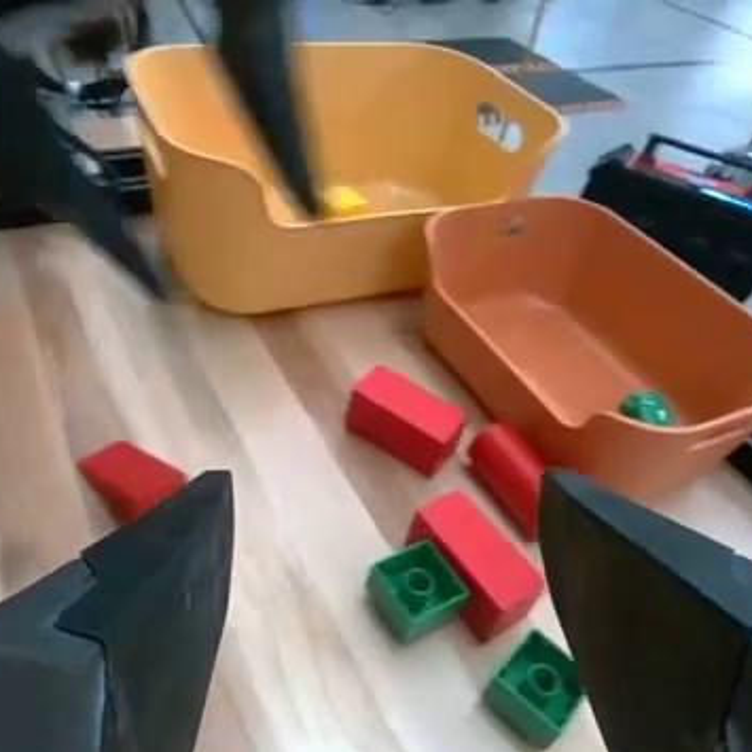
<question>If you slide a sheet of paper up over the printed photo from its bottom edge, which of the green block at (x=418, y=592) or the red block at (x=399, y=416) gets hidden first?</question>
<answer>The green block</answer>
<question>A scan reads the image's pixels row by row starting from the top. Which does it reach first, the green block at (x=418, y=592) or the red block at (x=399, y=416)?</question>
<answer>The red block</answer>
